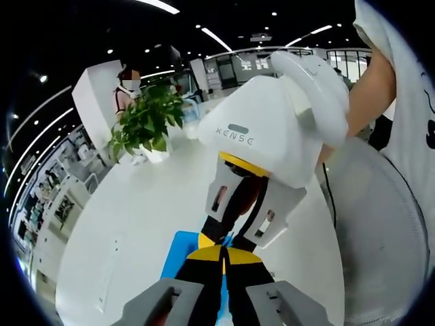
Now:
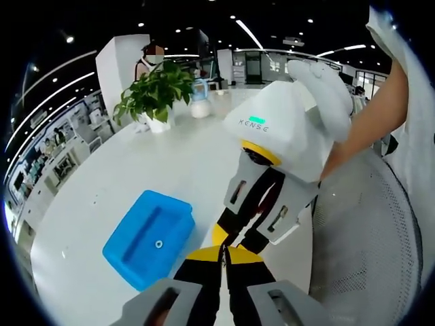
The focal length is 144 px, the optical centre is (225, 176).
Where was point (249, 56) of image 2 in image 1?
[220, 60]
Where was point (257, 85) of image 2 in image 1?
[233, 88]
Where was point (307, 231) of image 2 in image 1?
[329, 228]
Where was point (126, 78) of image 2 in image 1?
[107, 109]
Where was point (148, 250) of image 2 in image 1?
hidden
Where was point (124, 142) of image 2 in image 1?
[124, 177]
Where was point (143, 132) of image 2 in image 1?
[141, 164]
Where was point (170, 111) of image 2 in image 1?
[167, 138]
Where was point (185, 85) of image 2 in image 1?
[175, 109]
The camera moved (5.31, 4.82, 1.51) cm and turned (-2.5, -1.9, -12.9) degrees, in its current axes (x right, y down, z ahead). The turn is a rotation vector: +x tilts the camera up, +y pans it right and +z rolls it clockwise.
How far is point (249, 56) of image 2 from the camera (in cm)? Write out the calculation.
Same point in image 1: (220, 60)
Lens distortion: too large to triangulate
Depth by eye ≈ 373.2 cm
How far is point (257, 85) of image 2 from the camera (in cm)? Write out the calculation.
Same point in image 1: (233, 88)
Lens distortion: too large to triangulate
Depth by eye ≈ 430.0 cm
